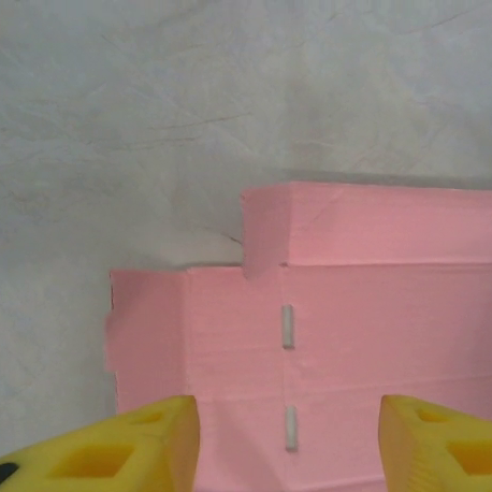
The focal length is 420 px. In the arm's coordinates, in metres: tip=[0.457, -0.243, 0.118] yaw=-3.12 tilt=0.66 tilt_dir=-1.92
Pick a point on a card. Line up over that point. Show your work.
Card: at (409, 334)
Going straight down, the gripper lands at: (227, 372)
Error right in the image ≈ 0.089 m
Error up in the image ≈ 0.015 m
Image right, in the arm's axes = (cos(yaw), sin(yaw)) = (cos(-3.12), sin(-3.12)) = (-1.000, -0.022)
Image up, in the arm's axes = (-sin(yaw), cos(yaw)) = (0.022, -1.000)
Move = error right × image right + error up × image up = 0.089 × (-1.000, -0.022) + 0.015 × (0.022, -1.000) = (-0.089, -0.017) m
Target = tip + move = (0.457, -0.243) + (-0.089, -0.017) = (0.368, -0.260) m
Distance to move = √((-0.089)² + (-0.017)²) = 0.091 m
Lined up to begin with (within 0.02 m)? 0.091 ≥ 0.02, so no
